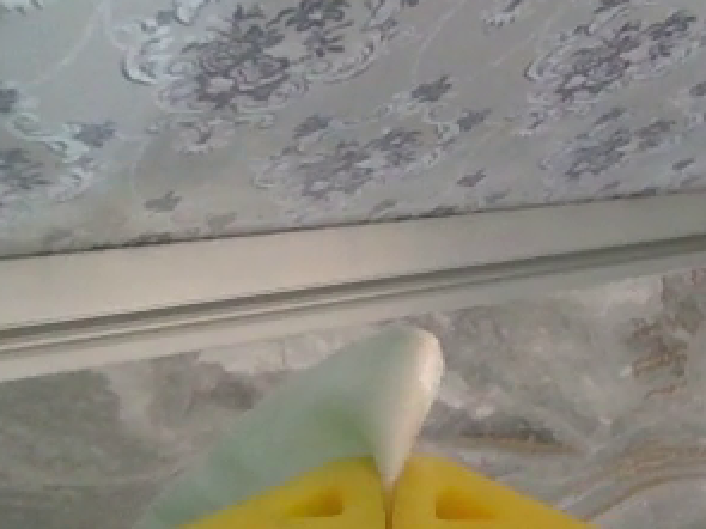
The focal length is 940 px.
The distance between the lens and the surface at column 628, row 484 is 13 inches.
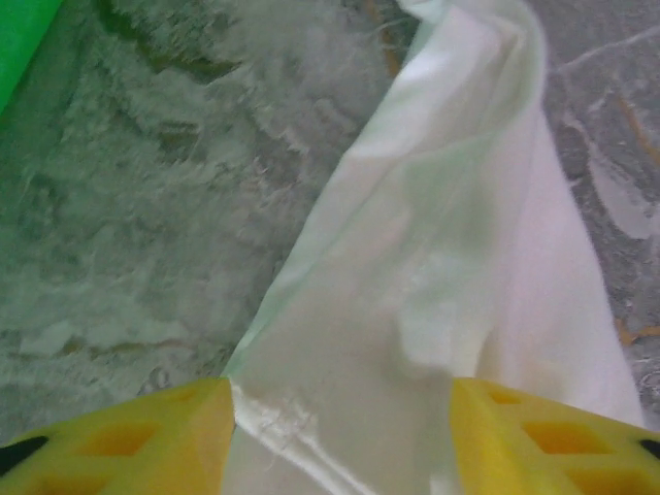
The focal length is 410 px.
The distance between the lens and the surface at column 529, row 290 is 4 inches.
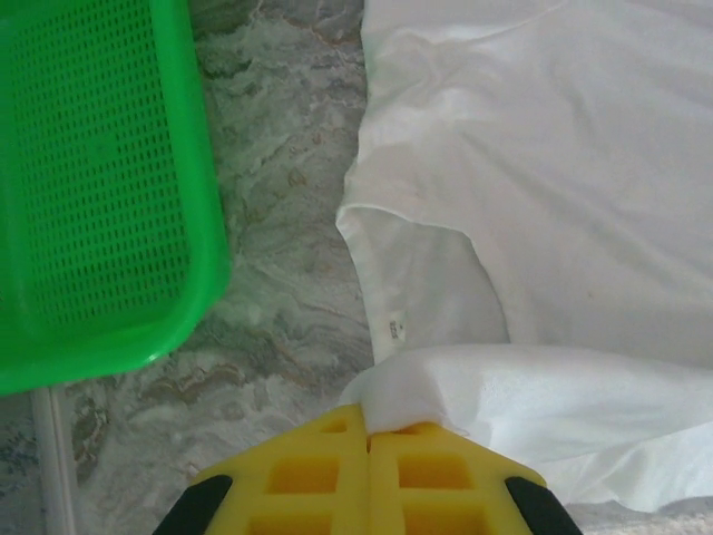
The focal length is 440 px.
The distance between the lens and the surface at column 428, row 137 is 13 inches.
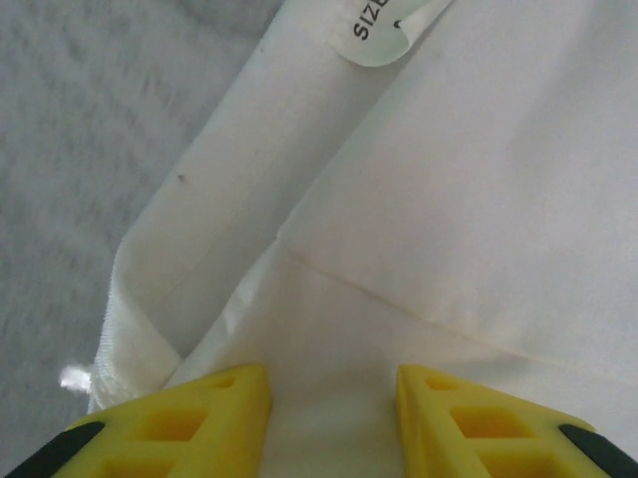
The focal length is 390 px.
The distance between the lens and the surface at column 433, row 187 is 4 inches.
